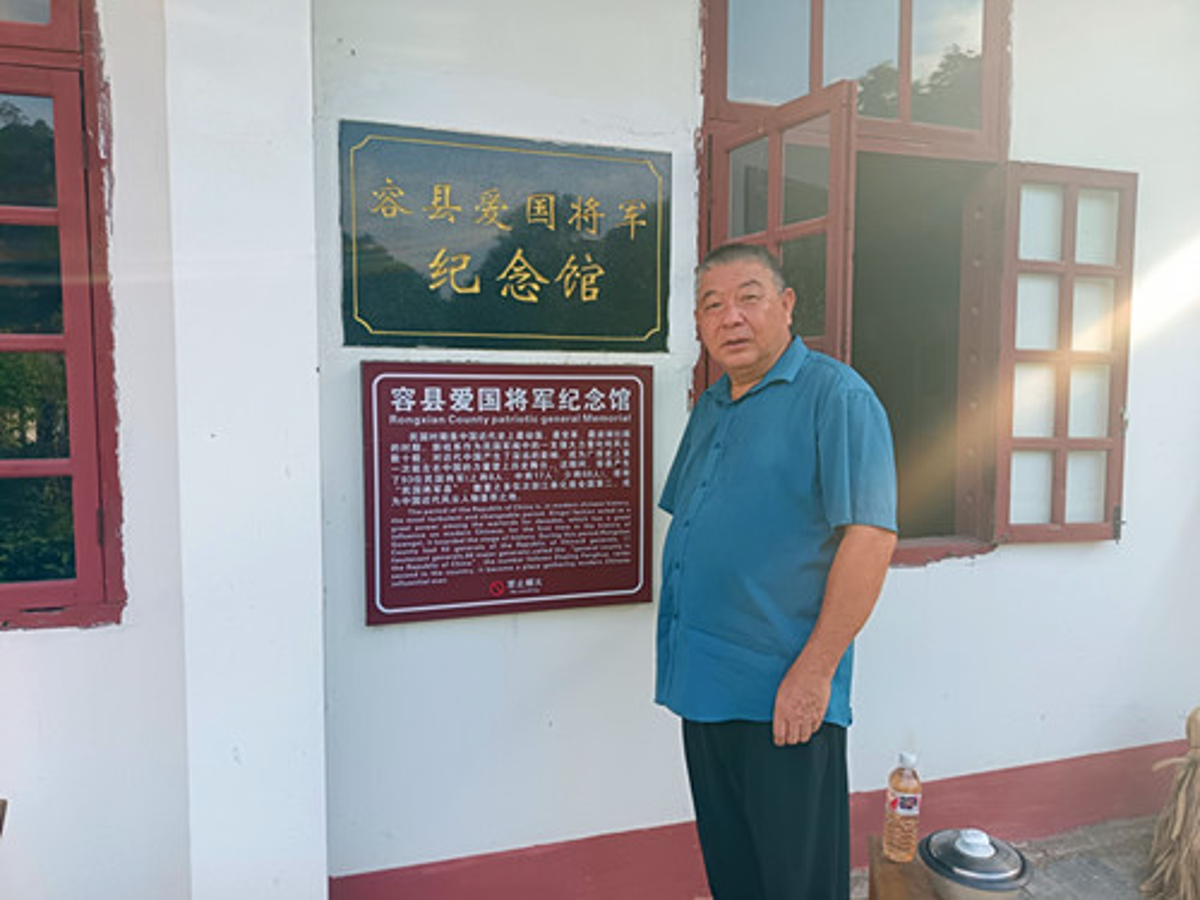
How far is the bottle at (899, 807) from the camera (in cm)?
174.8
